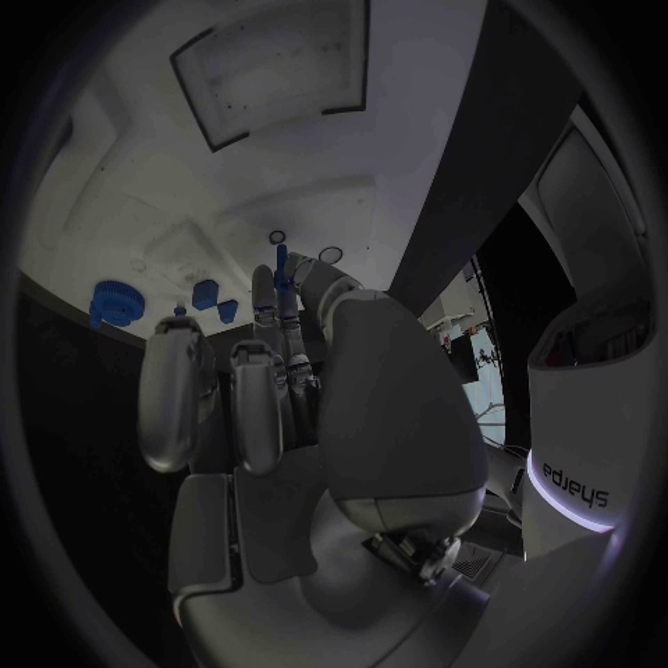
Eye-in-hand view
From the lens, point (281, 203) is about 0.11 m away.
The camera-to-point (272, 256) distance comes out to 0.15 m.
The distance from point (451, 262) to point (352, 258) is 0.16 m.
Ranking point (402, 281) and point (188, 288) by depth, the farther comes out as point (402, 281).
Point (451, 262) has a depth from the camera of 0.23 m.
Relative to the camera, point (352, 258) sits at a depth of 0.18 m.
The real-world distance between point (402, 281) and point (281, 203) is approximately 0.20 m.
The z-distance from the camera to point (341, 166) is 0.10 m.
